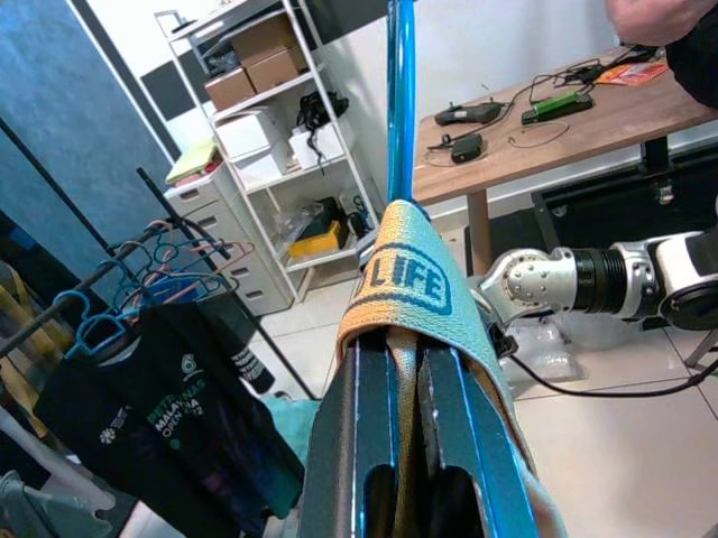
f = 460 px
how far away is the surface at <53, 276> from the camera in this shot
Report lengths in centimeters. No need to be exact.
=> 88 cm
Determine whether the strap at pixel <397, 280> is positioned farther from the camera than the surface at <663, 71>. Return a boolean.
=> false
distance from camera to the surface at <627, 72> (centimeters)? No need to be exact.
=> 111 cm
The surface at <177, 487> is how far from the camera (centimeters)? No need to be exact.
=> 93 cm
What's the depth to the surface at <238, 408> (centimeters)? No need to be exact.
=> 102 cm
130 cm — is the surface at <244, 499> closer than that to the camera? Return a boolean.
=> true
